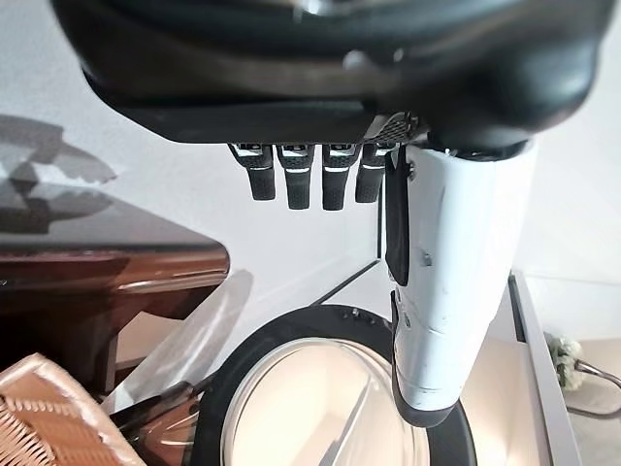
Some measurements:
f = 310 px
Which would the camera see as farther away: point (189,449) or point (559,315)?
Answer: Point (559,315).
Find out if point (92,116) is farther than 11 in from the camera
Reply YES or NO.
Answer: YES.
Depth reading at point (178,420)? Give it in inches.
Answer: 15 in.
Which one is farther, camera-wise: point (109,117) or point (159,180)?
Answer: Point (159,180).
